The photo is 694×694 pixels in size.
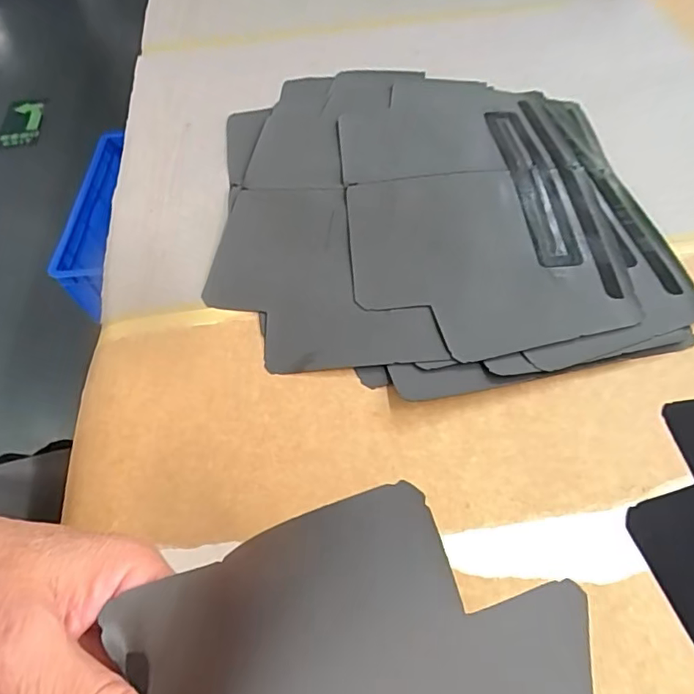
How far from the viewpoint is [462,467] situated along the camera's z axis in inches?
10.70

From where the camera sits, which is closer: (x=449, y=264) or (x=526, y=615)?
(x=526, y=615)

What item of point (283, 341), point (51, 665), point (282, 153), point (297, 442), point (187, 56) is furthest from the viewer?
point (187, 56)

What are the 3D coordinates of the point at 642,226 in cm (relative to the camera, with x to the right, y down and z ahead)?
(19.8, -8.1, 35.1)

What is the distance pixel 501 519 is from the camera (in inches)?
10.09

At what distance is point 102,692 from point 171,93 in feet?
1.650

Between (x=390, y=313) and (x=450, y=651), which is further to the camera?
(x=390, y=313)

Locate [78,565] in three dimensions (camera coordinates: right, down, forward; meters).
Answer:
(-0.091, 0.074, 0.175)

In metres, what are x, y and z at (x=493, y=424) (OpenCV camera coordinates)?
(0.080, 0.043, 0.284)

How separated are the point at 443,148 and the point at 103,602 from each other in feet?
1.172

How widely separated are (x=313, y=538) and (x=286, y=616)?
2.5 cm

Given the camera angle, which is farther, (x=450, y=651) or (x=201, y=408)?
(x=201, y=408)

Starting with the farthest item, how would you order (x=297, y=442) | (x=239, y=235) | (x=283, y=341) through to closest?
(x=239, y=235)
(x=283, y=341)
(x=297, y=442)

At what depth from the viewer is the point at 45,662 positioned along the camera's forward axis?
15.2 centimetres

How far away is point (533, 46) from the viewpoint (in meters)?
0.548

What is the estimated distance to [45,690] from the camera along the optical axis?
0.490 ft

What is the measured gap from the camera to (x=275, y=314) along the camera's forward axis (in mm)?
336

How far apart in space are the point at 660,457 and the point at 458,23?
446mm

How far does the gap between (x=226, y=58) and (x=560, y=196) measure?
36.1 centimetres

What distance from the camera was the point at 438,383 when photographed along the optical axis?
0.298 metres

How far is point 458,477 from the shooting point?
26.9 centimetres

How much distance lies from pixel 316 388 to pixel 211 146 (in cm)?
25.7

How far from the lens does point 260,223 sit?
38.5 centimetres
